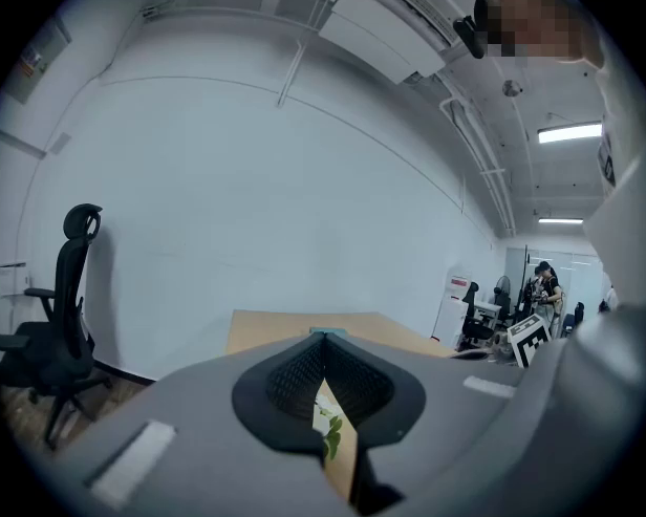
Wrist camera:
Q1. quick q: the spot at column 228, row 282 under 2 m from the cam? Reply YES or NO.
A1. YES

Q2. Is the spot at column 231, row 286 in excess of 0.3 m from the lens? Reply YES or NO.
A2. YES

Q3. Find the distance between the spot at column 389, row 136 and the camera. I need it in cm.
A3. 112.1 cm

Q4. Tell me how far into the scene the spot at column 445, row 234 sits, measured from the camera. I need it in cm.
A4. 158.6 cm

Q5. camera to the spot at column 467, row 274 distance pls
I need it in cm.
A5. 151.2 cm

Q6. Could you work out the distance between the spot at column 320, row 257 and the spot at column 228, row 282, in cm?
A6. 53.7 cm

